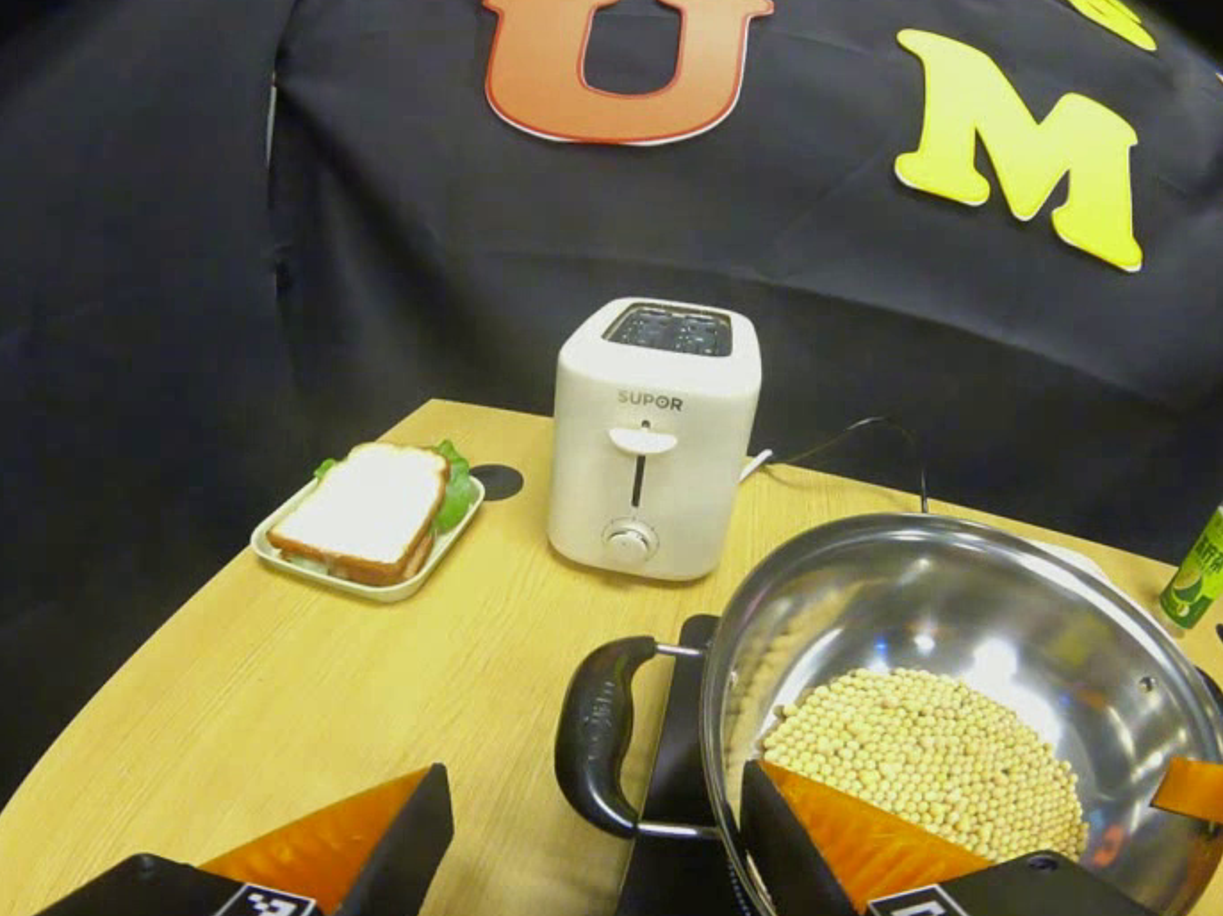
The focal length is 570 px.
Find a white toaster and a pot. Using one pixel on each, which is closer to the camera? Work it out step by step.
White toaster: at (660, 362), depth ≈ 31.4 cm
Pot: at (929, 594), depth ≈ 26.3 cm
Comparison: 26.3 < 31.4
Answer: pot
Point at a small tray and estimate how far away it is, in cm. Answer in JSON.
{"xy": [264, 549], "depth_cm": 34.2}
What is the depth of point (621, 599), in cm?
37.1
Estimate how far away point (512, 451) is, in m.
0.525
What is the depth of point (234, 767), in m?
0.223
